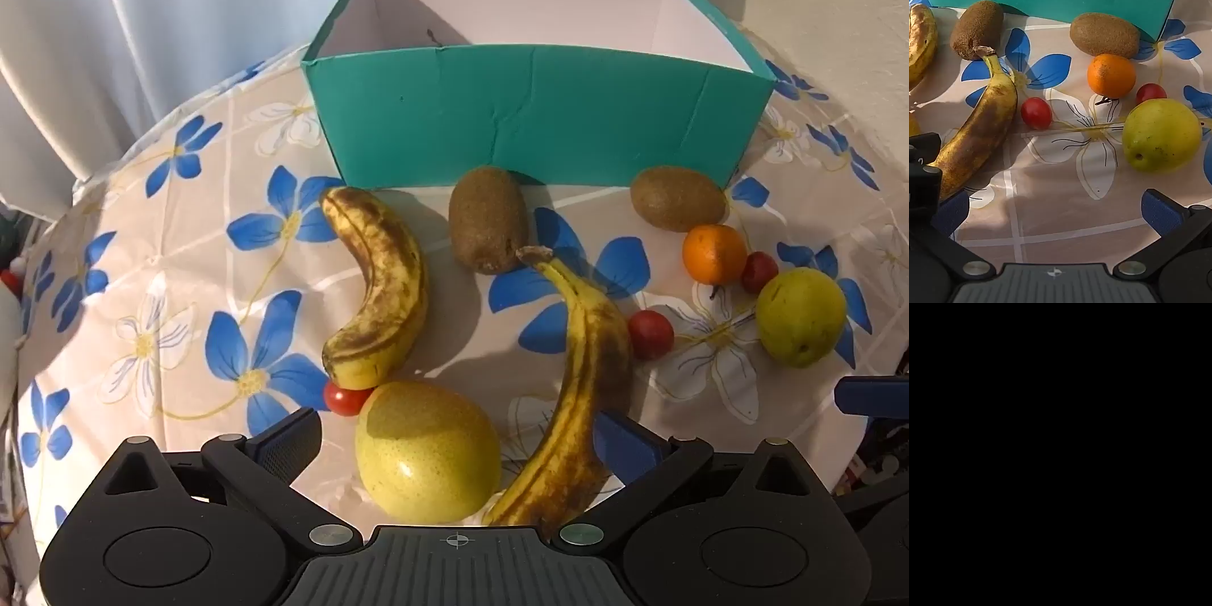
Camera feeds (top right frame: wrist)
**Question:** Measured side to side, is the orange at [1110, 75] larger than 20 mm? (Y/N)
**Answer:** Y

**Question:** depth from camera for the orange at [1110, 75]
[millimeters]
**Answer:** Somewhere near 207 mm.

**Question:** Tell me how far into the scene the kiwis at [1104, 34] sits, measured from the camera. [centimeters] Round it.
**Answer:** Roughly 22 cm from the viewpoint.

